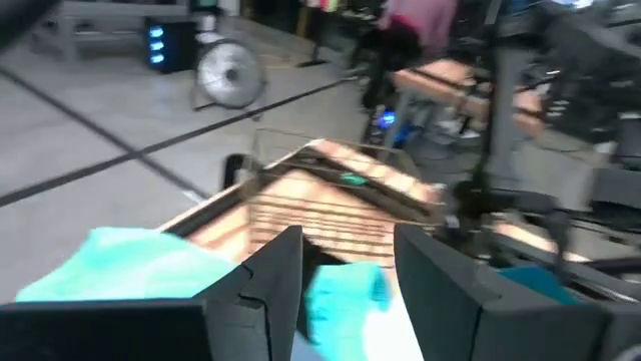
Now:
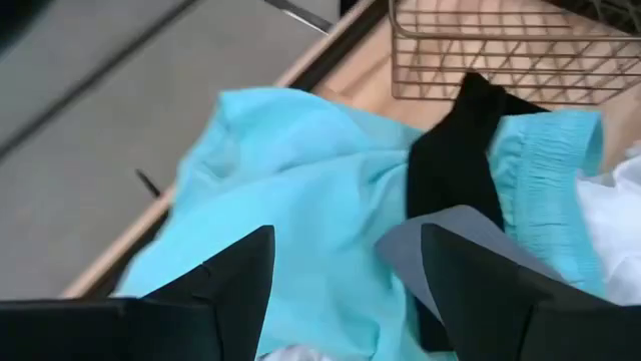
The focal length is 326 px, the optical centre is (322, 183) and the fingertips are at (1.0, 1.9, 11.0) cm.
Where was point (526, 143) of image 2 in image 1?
[333, 285]
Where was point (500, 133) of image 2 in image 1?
[316, 278]
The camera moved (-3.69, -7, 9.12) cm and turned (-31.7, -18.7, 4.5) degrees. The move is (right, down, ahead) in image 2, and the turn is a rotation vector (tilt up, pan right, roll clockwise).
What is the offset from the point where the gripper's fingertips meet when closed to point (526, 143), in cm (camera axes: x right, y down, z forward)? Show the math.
In image 1: (333, 285)
Lens distortion: small
With the camera's turn undone = (333, 285) rotated by (31.7, 18.7, -4.5) degrees = (448, 93)
Parallax in x = 448 - 526 = -78 px
Pixels from centre = 448 - 322 = 126 px
Depth = (focal length * move right - pixels from centre * move ahead) / parallax = (326 * (-3.69) - 126 * 9.12) / (-78) = (-1202.94 - 1149.12) / (-78) = -2352.06 / (-78) = 30.2 cm
Right of the camera ~ 19.2 cm
Down from the camera ~ -3.7 cm
Offset = (right, down, depth) - fingertips = (19.2, -3.7, 30.2) - (1.0, 1.9, 11.0) = (18.2, -5.6, 19.2) cm
Is that point where the fingertips would close? no
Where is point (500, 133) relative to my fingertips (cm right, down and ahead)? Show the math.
In image 1: (316, 278)
Lens distortion: small
With the camera's turn undone = (316, 278) rotated by (31.7, 18.7, -4.5) degrees = (429, 87)
Parallax in x = 429 - 500 = -71 px
Pixels from centre = 429 - 322 = 107 px
Depth = (focal length * move right - pixels from centre * move ahead) / parallax = (326 * (-3.69) - 107 * 9.12) / (-71) = (-1202.94 - 975.84) / (-71) = -2178.78 / (-71) = 30.7 cm
Right of the camera = (x - centre x) * depth / focal length = (500 - 322) * 30.7 / 326 = 16.8 cm
Down from the camera = (y - centre y) * depth / focal length = (133 - 183) * 30.7 / 326 = -4.7 cm
Offset = (right, down, depth) - fingertips = (16.8, -4.7, 30.7) - (1.0, 1.9, 11.0) = (15.8, -6.6, 19.7) cm
Is that point where the fingertips would close? no
